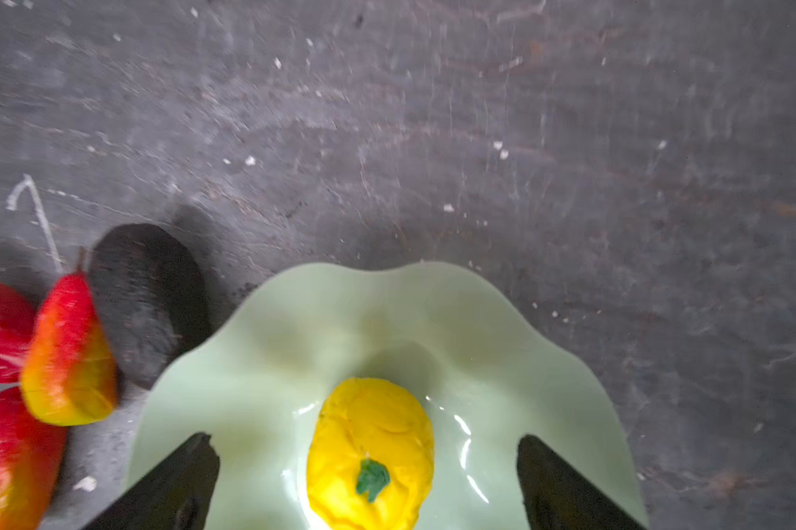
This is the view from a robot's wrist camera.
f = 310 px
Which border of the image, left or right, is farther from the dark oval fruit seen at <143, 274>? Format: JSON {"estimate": "right"}
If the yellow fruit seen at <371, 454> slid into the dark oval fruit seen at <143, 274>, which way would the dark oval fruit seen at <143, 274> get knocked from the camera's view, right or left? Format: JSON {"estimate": "left"}
